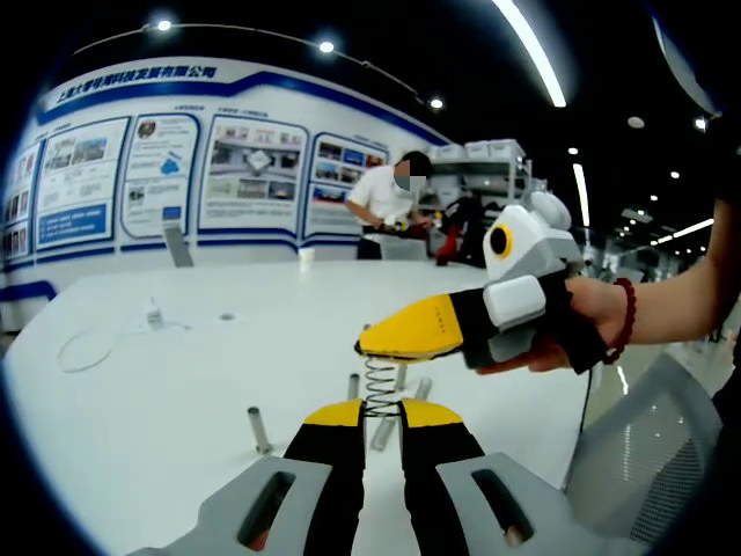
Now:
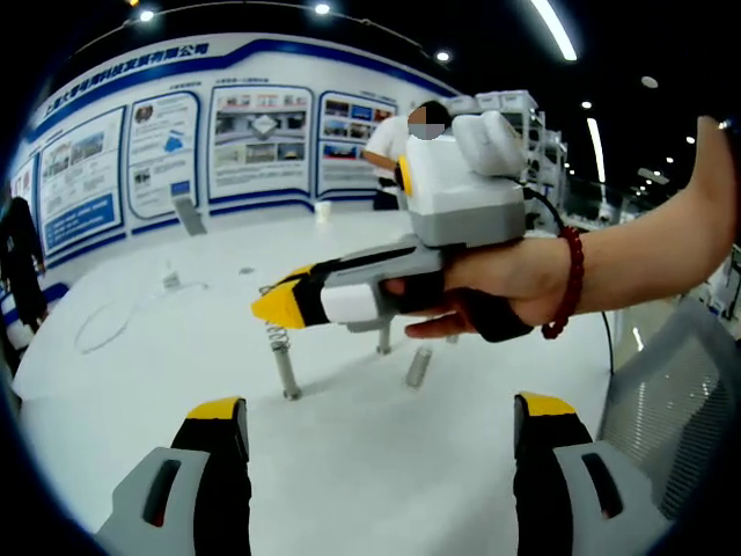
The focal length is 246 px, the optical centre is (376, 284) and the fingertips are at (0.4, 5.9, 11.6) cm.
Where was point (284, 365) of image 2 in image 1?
[256, 423]
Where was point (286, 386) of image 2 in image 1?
[258, 442]
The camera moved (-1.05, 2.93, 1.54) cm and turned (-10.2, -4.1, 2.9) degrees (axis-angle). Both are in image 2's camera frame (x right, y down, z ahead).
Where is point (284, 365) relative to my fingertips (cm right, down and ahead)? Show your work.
In image 1: (256, 423)
Lens distortion: too large to triangulate
Depth ≈ 18.0 cm
Right of the camera ≈ -7.4 cm
Down from the camera ≈ 6.5 cm
Offset = (right, down, depth) − fingertips = (-7.4, 6.5, 18.0) − (0.4, 5.9, 11.6) = (-7.8, 0.6, 6.4) cm
Would closing now pinch that exact spot? no
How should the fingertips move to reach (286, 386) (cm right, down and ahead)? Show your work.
In image 1: (258, 442)
Lens distortion: too large to triangulate
Depth ≈ 18.9 cm
Right of the camera ≈ -7.7 cm
Down from the camera ≈ 8.8 cm
Offset = (right, down, depth) − fingertips = (-7.7, 8.8, 18.9) − (0.4, 5.9, 11.6) = (-8.1, 2.9, 7.3) cm
Would closing now pinch that exact spot? no
